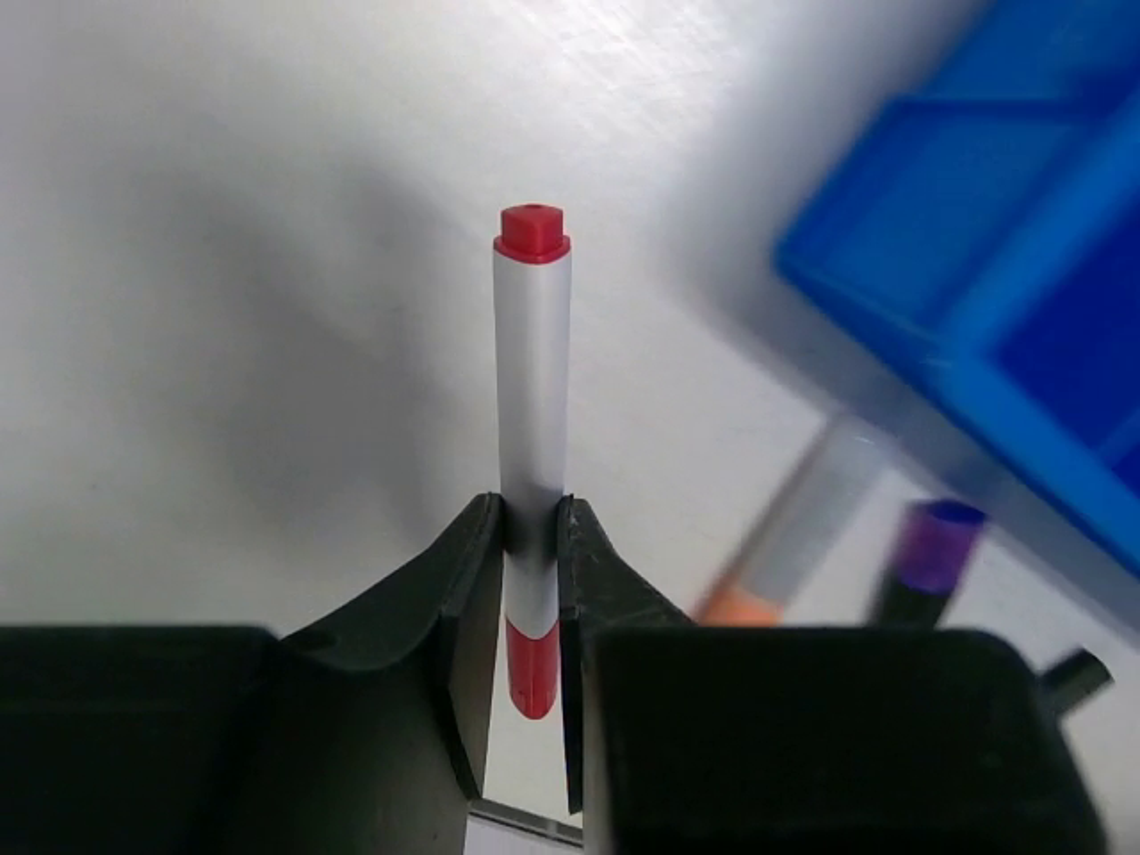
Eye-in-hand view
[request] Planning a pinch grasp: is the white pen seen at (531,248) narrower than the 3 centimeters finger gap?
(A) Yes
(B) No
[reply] (A)
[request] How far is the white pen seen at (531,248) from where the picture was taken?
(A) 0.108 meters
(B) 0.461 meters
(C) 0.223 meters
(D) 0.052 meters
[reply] (A)
